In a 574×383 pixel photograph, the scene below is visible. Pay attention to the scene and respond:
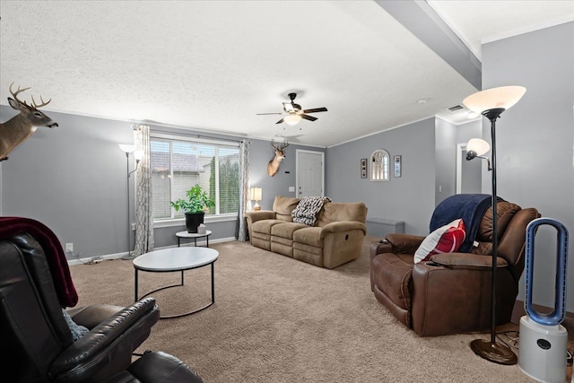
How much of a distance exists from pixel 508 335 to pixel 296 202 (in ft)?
12.3

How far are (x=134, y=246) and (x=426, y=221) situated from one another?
18.3 ft

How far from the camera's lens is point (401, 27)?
242 cm

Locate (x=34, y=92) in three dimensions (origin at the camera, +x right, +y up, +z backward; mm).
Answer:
(-3116, 1217, -3254)

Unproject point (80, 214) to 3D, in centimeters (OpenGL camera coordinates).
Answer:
(-316, -36, -404)

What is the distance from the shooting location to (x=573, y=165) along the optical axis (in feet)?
7.41

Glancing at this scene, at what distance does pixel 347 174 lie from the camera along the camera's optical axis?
23.2 feet

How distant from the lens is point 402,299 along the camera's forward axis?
2.08m

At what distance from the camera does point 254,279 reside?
329 cm

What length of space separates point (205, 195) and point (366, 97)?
11.1 feet

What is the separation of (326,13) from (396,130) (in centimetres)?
444

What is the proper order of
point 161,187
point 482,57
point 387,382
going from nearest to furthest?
point 387,382, point 482,57, point 161,187

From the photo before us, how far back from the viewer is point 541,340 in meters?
1.57

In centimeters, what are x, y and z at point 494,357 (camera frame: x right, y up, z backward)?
(136, -108, -172)

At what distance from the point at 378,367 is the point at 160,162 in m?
4.62

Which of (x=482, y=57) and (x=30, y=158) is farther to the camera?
(x=30, y=158)

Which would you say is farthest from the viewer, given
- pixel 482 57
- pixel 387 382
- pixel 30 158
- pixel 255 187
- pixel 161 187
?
pixel 255 187

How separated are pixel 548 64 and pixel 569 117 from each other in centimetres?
52

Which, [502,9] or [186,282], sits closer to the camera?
[502,9]

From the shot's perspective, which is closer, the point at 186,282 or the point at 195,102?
the point at 186,282

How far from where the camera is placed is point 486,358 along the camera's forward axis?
68.2 inches

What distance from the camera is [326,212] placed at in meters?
4.57

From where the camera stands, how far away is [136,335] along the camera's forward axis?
1045mm
